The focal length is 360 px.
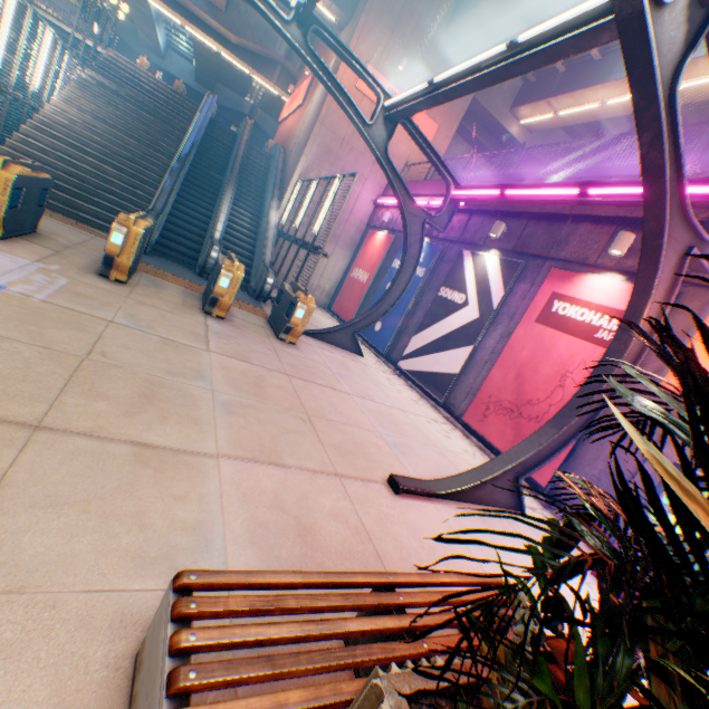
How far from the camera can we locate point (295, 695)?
5.02 ft

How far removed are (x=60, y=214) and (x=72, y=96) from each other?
6.07 metres

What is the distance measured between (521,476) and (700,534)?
17.4ft

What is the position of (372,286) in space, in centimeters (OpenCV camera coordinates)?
(80, -303, 1591)

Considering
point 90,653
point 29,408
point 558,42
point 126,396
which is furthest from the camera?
point 558,42

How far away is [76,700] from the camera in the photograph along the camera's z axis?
166cm

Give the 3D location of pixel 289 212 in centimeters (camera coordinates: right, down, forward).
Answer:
(-281, -617, 1556)

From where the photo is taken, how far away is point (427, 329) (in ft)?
38.1

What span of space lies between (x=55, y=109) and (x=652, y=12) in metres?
16.6

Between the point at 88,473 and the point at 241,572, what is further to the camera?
the point at 88,473

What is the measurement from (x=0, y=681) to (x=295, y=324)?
25.1ft

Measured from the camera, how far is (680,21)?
373cm

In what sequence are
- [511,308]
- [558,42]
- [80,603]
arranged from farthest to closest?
[511,308] → [558,42] → [80,603]

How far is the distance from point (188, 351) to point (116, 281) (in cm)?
302

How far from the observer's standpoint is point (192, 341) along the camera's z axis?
6.38m

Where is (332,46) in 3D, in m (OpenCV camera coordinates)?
(-0.54, -7.42, 8.62)

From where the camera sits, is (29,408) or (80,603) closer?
(80,603)

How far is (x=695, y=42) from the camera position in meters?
3.82

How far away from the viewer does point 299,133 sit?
1843cm

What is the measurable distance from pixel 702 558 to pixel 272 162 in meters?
22.3

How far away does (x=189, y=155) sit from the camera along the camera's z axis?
1407cm

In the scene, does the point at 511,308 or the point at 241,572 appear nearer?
the point at 241,572

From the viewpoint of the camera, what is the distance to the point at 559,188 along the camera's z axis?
8014 millimetres
